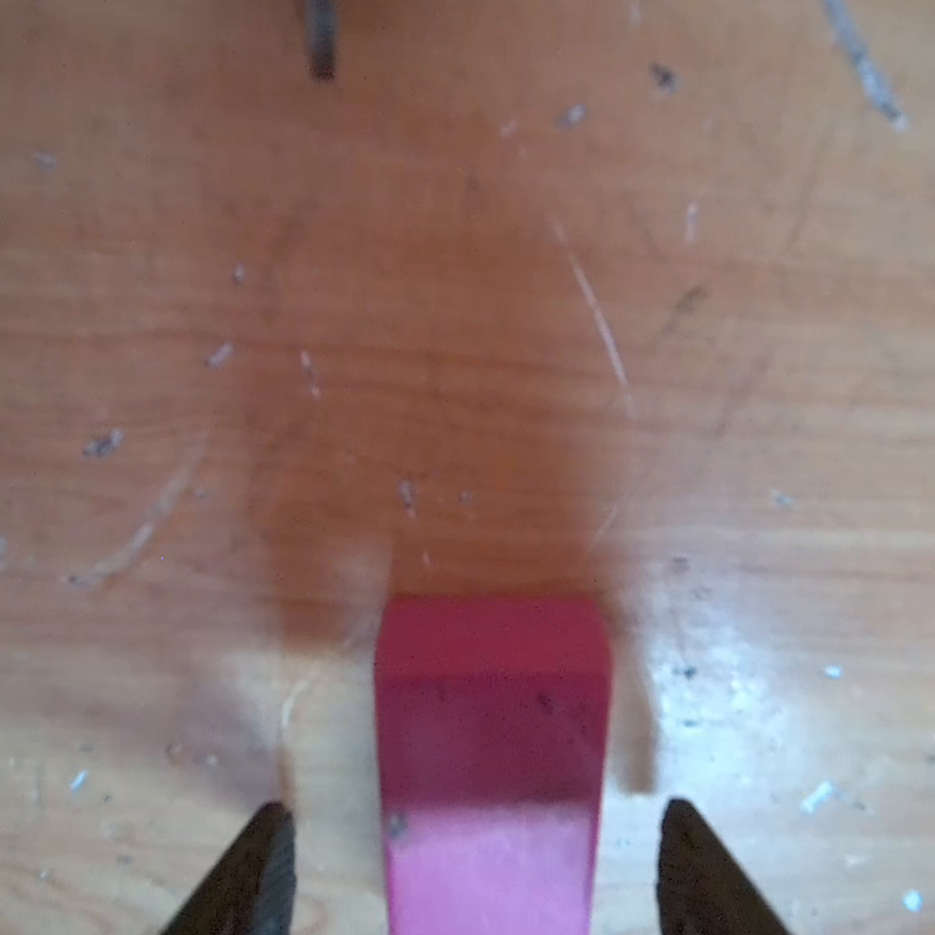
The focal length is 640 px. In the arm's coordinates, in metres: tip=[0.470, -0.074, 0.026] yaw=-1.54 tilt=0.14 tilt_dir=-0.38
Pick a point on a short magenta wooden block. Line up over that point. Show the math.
Short magenta wooden block: at (490, 907)
Going straight down, the gripper lands at: (476, 833)
Gap right in the picture: about 0.001 m
Gap up in the picture: about -0.003 m
Picture right, in the arm's axes = (cos(yaw), sin(yaw)) = (cos(-1.54), sin(-1.54)) = (0.031, -1.000)
Picture up, in the arm's axes = (-sin(yaw), cos(yaw)) = (1.000, 0.031)
Move = gap right * picture right + gap up * picture up = 0.001 * (0.031, -1.000) + (-0.003) * (1.000, 0.031) = (-0.003, -0.001) m
New position = tip + move = (0.470, -0.074) + (-0.003, -0.001) = (0.467, -0.075) m
Length of the move = sqrt((-0.003)^2 + (-0.001)^2) = 0.003 m
Lined up before the move (within 0.02 m)? 0.003 < 0.02, so yes
